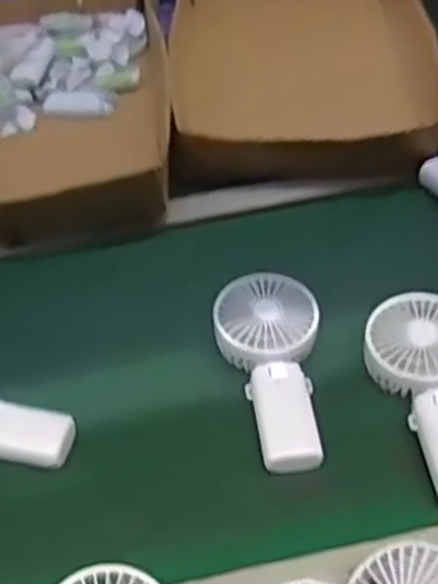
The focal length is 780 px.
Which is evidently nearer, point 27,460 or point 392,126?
point 27,460

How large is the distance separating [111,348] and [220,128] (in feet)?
1.637

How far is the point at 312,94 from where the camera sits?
3.948 ft

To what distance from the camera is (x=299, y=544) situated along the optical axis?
0.602 metres

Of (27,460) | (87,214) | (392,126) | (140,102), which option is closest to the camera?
(27,460)

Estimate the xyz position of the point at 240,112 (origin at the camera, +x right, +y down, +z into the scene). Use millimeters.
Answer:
(31, -272, 1223)

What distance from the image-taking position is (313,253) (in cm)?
85.6

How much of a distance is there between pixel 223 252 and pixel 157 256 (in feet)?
0.239

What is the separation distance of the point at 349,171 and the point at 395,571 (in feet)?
1.603

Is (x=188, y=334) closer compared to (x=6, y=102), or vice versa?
(x=188, y=334)

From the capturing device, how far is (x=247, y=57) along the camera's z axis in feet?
3.932

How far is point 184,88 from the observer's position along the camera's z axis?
121.4 centimetres

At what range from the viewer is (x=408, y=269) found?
32.89 inches

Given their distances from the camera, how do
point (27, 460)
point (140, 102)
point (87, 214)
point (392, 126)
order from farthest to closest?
point (392, 126), point (140, 102), point (87, 214), point (27, 460)

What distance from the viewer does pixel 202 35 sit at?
3.896 ft

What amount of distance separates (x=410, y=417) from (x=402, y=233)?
0.945 ft

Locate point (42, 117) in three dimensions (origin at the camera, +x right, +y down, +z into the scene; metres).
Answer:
(-0.217, -0.213, 0.963)

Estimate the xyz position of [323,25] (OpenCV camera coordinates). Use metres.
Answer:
(0.147, -0.377, 1.163)

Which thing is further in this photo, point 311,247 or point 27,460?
point 311,247

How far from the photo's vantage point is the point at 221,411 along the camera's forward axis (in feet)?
2.107

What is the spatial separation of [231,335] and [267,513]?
148 millimetres

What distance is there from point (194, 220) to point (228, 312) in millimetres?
222

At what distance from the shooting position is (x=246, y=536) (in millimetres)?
609
